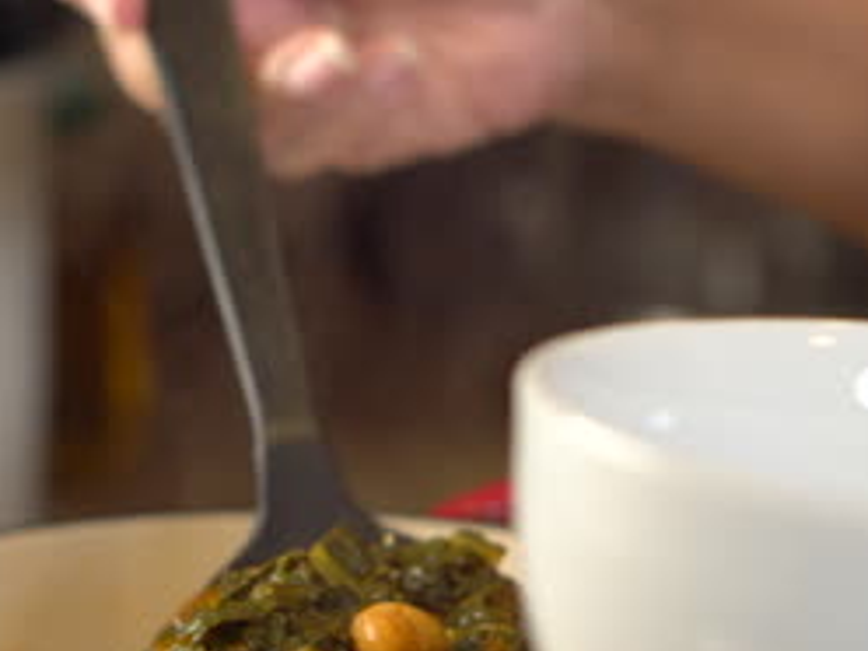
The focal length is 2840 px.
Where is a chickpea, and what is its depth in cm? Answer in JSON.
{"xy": [397, 635], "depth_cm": 39.9}
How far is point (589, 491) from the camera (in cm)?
30.9
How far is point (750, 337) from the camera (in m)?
0.347
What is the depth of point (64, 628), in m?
0.464
